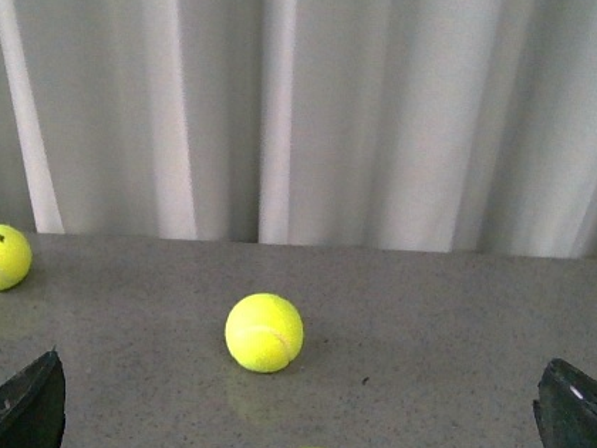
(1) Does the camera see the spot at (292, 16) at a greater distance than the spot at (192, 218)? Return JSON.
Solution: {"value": false}
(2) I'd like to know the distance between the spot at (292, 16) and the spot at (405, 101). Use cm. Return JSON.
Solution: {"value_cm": 16.4}
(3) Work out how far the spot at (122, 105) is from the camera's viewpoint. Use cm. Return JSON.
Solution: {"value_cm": 65.1}
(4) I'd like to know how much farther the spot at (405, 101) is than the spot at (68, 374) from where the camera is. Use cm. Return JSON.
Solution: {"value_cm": 16.4}
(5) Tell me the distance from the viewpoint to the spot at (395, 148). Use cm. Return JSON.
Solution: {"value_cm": 67.3}
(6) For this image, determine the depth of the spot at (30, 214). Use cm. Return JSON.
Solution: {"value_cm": 71.5}
